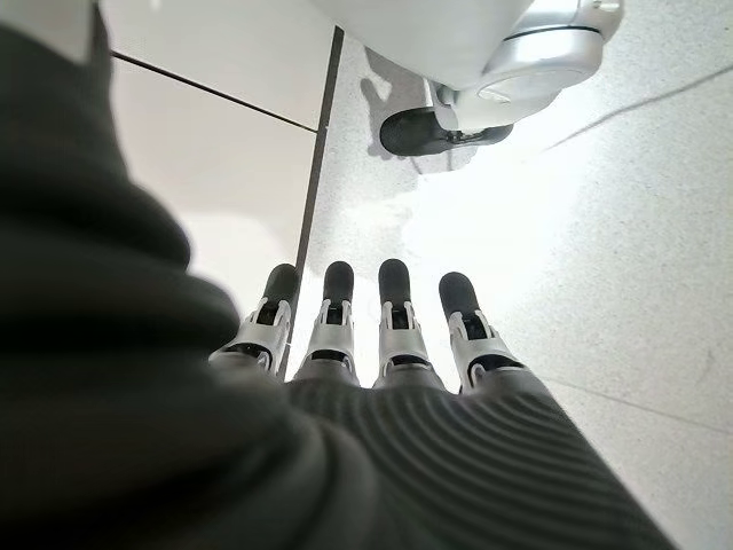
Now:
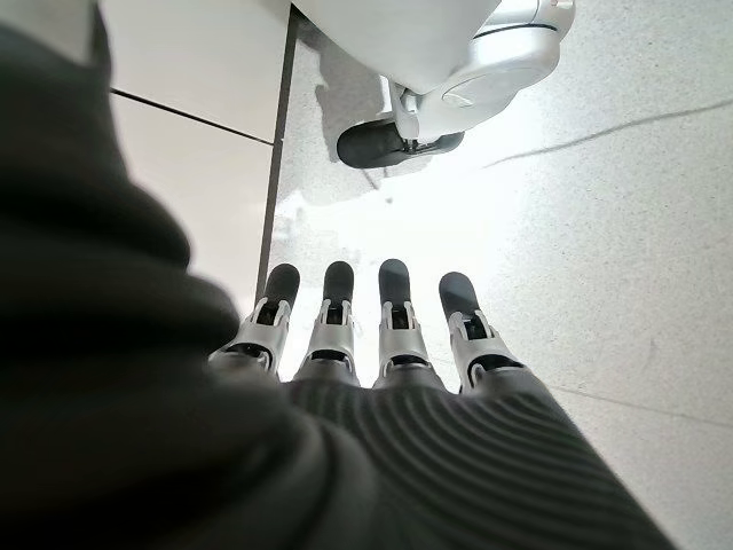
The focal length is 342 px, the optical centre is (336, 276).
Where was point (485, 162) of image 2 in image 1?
[534, 153]
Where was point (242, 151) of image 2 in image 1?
[286, 139]
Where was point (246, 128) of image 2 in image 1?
[291, 115]
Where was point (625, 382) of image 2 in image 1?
[676, 394]
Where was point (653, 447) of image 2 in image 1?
[700, 465]
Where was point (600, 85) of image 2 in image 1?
[667, 73]
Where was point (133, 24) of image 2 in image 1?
[191, 19]
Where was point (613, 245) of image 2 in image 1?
[673, 247]
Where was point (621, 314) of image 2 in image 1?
[677, 321]
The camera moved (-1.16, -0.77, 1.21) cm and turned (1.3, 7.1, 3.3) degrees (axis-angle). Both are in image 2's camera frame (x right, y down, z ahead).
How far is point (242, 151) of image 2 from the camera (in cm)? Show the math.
Match in image 1: (286, 139)
Lens distortion: small
Without the rotation = (286, 139) rotated by (-1.3, -7.1, -3.3) degrees = (235, 149)
Parallax in x = 235 - 242 = -7 px, too small to triangulate
Estimated depth ~ 39.0 cm
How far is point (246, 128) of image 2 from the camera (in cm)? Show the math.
Match in image 1: (291, 115)
Lens distortion: small
Without the rotation = (291, 115) rotated by (-1.3, -7.1, -3.3) degrees = (238, 124)
Parallax in x = 238 - 246 = -8 px, too small to triangulate
Estimated depth ~ 38.8 cm
